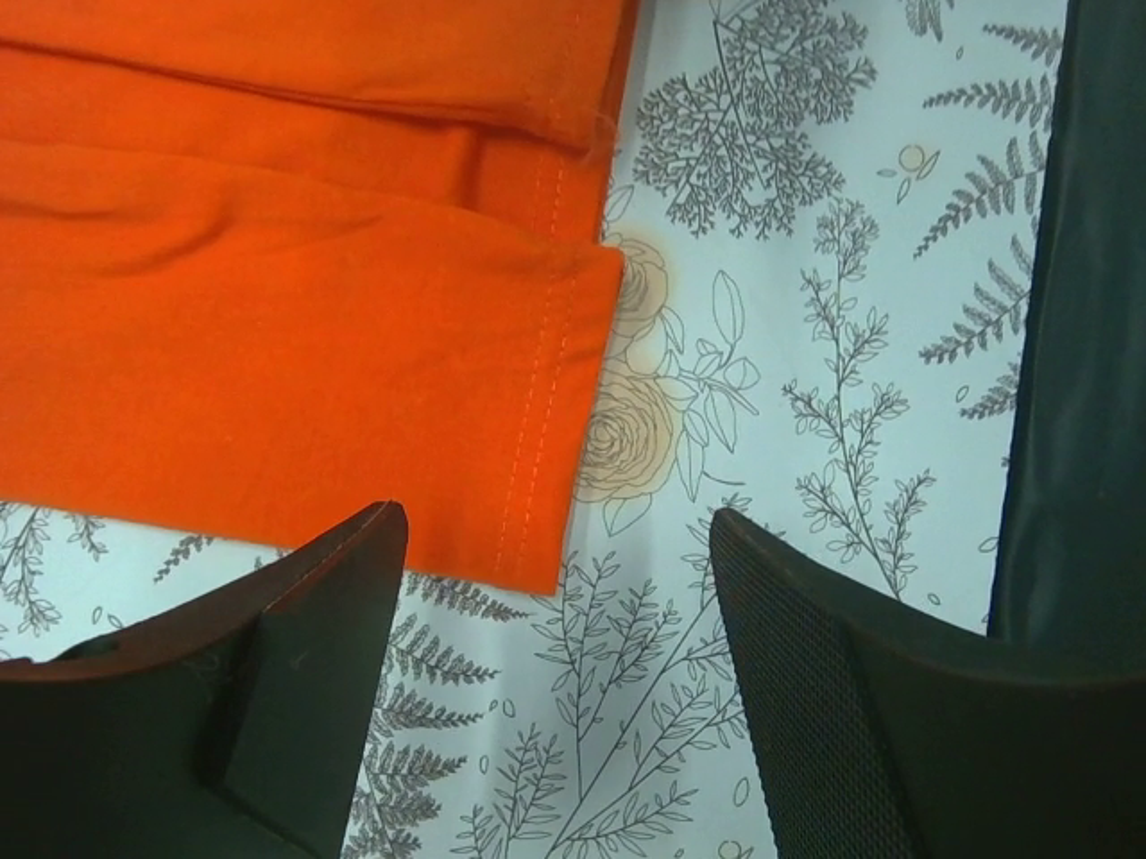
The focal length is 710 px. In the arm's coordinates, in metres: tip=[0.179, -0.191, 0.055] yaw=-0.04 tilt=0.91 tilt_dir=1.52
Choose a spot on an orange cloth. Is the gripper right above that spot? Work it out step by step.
Orange cloth: at (308, 281)
Going straight down, the gripper lands at: (551, 507)
Error right in the picture ~ -0.067 m
Error up in the picture ~ 0.060 m
Picture right, in the arm's axes = (cos(yaw), sin(yaw)) = (cos(-0.04), sin(-0.04)) = (0.999, -0.040)
Picture up, in the arm's axes = (-sin(yaw), cos(yaw)) = (0.040, 0.999)
Move = error right * picture right + error up * picture up = -0.067 * (0.999, -0.040) + 0.060 * (0.040, 0.999) = (-0.065, 0.063) m
New position = tip + move = (0.179, -0.191) + (-0.065, 0.063) = (0.114, -0.128) m
Distance to move = sqrt((-0.065)**2 + 0.063**2) = 0.091 m
Lined up (within 0.02 m)? 0.091 >= 0.02, so no
